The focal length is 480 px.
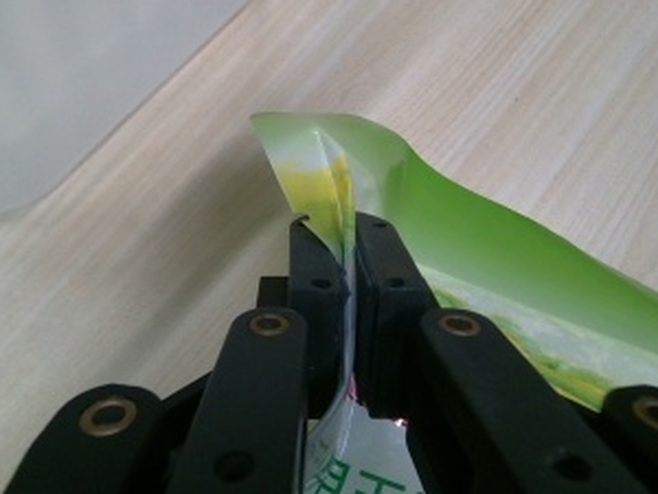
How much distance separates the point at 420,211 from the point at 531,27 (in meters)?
0.10

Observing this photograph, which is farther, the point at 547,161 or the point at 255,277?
the point at 547,161

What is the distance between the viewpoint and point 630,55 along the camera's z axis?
0.19 meters

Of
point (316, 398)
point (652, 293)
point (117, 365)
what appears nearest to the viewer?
point (316, 398)

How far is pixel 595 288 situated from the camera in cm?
14.8

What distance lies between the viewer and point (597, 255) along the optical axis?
0.16m

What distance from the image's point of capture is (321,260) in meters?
0.09

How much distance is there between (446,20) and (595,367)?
5.07 inches

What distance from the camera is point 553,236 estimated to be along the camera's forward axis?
153 mm

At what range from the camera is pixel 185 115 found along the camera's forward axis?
0.15 m

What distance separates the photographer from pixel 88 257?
0.426 feet

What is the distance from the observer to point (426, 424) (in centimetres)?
7.5

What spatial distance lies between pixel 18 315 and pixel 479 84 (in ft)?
0.54

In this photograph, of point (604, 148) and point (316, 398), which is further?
point (604, 148)

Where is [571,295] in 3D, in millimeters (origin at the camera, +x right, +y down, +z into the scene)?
(72, 14, 145)

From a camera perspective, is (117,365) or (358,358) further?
(117,365)

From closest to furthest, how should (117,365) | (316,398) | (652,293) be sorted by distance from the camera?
(316,398) → (117,365) → (652,293)

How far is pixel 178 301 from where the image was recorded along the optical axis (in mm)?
132

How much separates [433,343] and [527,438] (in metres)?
0.02

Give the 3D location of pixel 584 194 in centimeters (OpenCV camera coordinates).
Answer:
(8.9, -1.8, 17.0)

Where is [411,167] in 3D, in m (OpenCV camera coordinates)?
(0.025, -0.024, 0.145)

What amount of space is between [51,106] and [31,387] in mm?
72

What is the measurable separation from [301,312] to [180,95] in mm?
98
